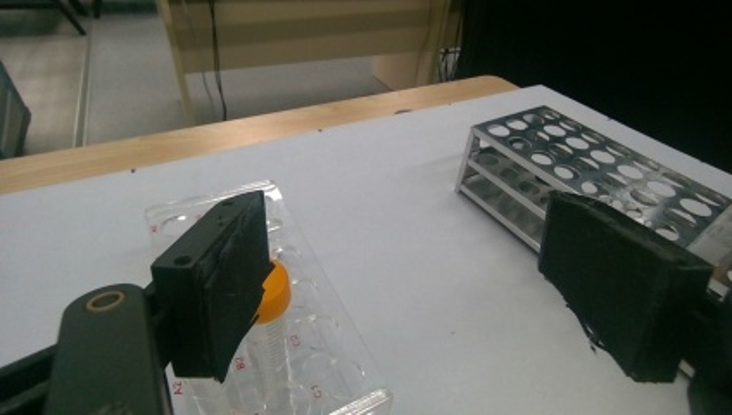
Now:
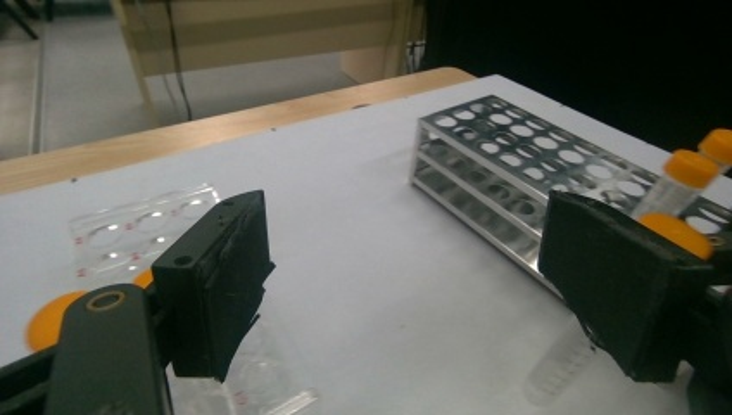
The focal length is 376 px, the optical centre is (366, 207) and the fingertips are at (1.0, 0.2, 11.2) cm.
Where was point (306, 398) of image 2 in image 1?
[381, 396]
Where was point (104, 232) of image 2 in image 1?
[174, 222]
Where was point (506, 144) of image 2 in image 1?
[559, 156]
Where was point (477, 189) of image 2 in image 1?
[529, 199]
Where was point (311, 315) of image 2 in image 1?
[367, 316]
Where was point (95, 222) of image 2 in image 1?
[167, 212]
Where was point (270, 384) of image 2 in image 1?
[342, 380]
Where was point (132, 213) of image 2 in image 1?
[199, 206]
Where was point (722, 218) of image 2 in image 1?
out of view
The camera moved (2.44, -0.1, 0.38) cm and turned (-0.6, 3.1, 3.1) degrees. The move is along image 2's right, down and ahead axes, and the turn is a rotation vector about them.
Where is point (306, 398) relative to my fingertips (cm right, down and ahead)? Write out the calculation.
In image 1: (381, 396)
Lens distortion: small
Corrected for the turn = (381, 396) rotated by (0.6, -3.1, -3.1) degrees = (371, 390)
Shift in x = 371 - 306 = 65 px
Pixels from centre = 371 - 366 = 5 px
Depth = (focal length · move right - pixels from centre · move ahead) / shift = (376 · 2.44 - 5 · 0.38) / 65 = (917.44 - 1.9) / 65 = 915.54 / 65 = 14.1 cm
Right of the camera = (x - centre x) · depth / focal length = (306 - 366) · 14.1 / 376 = -2.2 cm
Down from the camera = (y - centre y) · depth / focal length = (398 - 207) · 14.1 / 376 = 7.2 cm
Offset = (right, down, depth) - fingertips = (-2.2, 7.2, 14.1) - (1.0, 0.2, 11.2) = (-3.2, 7.0, 2.9) cm
If I closed now, would that point be between the fingertips? no
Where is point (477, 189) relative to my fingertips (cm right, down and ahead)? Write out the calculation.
In image 1: (529, 199)
Lens distortion: small
Corrected for the turn = (529, 199) rotated by (0.6, -3.1, -3.1) degrees = (505, 187)
Shift in x = 505 - 477 = 28 px
Pixels from centre = 505 - 366 = 139 px
Depth = (focal length · move right - pixels from centre · move ahead) / shift = (376 · 2.44 - 139 · 0.38) / 28 = (917.44 - 52.82) / 28 = 864.62 / 28 = 30.9 cm
Right of the camera = (x - centre x) · depth / focal length = (477 - 366) · 30.9 / 376 = 9.1 cm
Down from the camera = (y - centre y) · depth / focal length = (189 - 207) · 30.9 / 376 = -1.5 cm
Offset = (right, down, depth) - fingertips = (9.1, -1.5, 30.9) - (1.0, 0.2, 11.2) = (8.1, -1.7, 19.7) cm
If I closed now, would that point be between the fingertips? no
